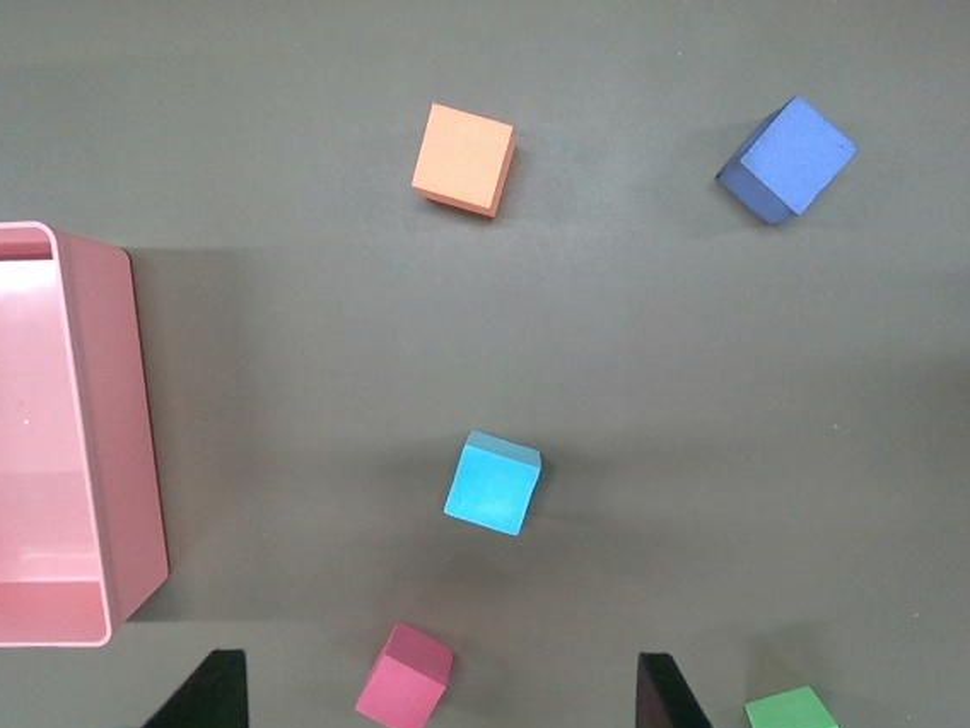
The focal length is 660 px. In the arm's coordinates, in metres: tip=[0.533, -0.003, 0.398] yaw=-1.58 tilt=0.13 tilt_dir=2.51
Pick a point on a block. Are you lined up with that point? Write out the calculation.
Block: at (794, 152)
Where the gripper would land: (511, 397)
Offset right in the picture ~ 0.202 m
Offset up in the picture ~ 0.181 m
Picture right, in the arm's axes = (cos(yaw), sin(yaw)) = (cos(-1.58), sin(-1.58)) = (-0.009, -1.000)
Picture up, in the arm's axes = (-sin(yaw), cos(yaw)) = (1.000, -0.009)
Move = offset right * picture right + offset up * picture up = 0.202 * (-0.009, -1.000) + 0.181 * (1.000, -0.009) = (0.179, -0.204) m
New position = tip + move = (0.533, -0.003) + (0.179, -0.204) = (0.712, -0.207) m
Distance to move = sqrt(0.179**2 + (-0.204)**2) = 0.271 m
Lined up (within 0.02 m)? 0.271 >= 0.02, so no
